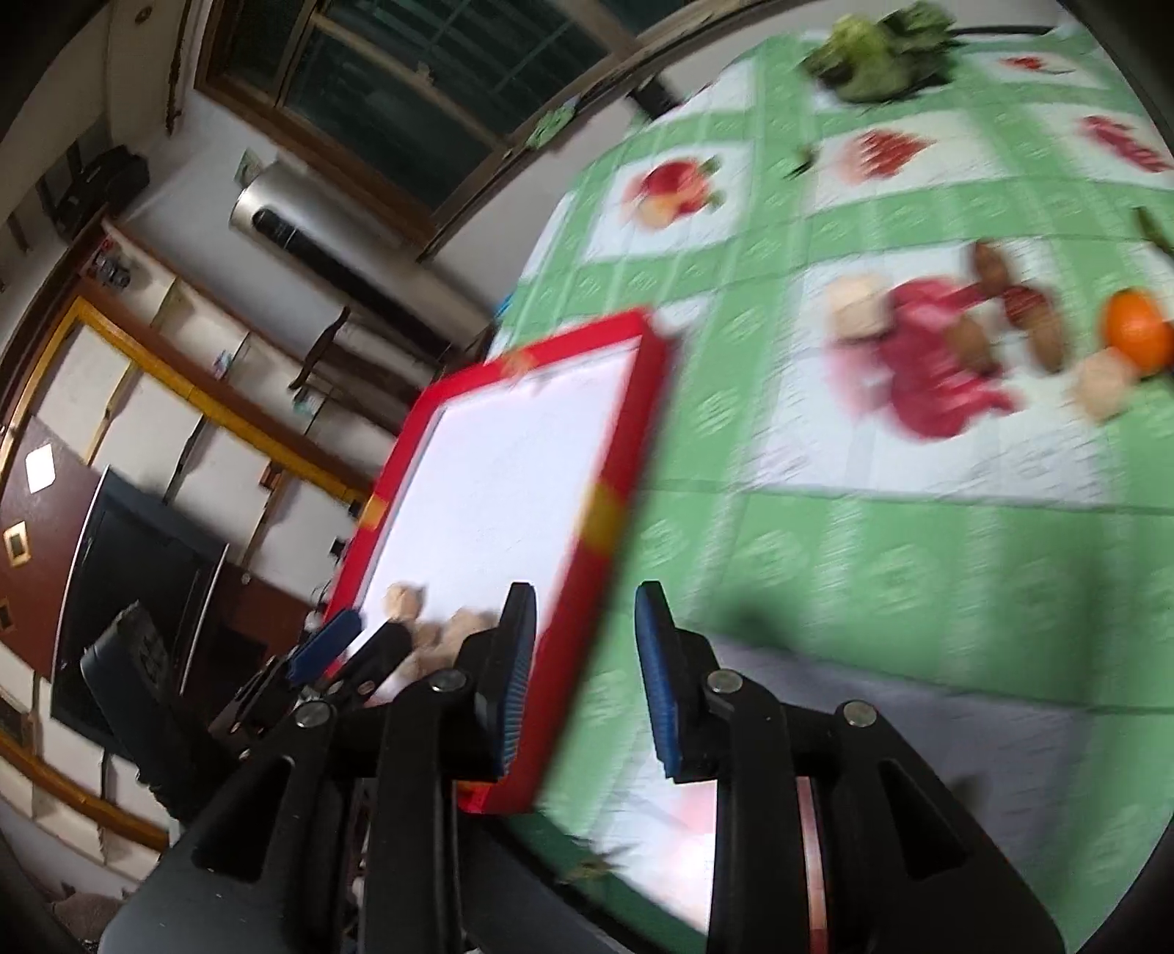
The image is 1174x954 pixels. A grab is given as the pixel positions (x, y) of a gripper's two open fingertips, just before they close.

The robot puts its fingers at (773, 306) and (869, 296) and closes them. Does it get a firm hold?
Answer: No

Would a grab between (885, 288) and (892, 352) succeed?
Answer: Yes

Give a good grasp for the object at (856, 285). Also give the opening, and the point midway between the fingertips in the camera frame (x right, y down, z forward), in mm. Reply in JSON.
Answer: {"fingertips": [[814, 320], [921, 315]], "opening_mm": 51, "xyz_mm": [119, -70, 153]}

